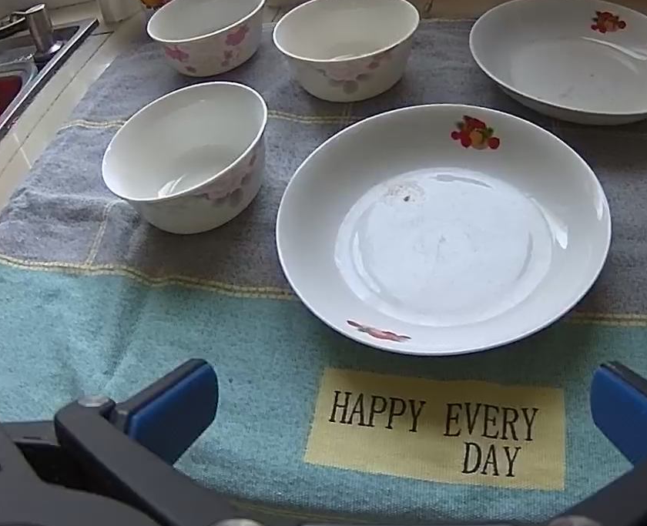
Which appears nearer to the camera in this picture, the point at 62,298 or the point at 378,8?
the point at 62,298

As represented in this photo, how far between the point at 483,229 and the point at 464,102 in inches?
5.13

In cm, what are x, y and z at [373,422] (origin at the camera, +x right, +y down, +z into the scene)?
(2.2, 7.7, 26.9)

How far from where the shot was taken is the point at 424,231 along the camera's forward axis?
1.081 ft

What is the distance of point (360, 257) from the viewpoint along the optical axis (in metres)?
0.323

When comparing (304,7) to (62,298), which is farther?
(304,7)

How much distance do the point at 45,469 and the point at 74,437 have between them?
1.2 centimetres

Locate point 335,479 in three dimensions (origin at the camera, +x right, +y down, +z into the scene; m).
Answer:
(0.003, 0.100, 0.253)

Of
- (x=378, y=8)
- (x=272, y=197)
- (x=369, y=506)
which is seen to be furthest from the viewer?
(x=378, y=8)

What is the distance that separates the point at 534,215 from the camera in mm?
321

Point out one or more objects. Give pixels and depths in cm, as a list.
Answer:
- towel (120,321): 32.8 cm

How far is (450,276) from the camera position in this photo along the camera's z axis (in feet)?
1.004

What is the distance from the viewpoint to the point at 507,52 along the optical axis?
42.5 centimetres

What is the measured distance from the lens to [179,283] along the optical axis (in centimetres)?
34.0

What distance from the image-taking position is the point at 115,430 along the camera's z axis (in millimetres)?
90

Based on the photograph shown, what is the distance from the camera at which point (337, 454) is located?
0.856 feet

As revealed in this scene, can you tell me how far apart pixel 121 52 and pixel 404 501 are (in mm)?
522

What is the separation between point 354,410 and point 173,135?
0.226 metres
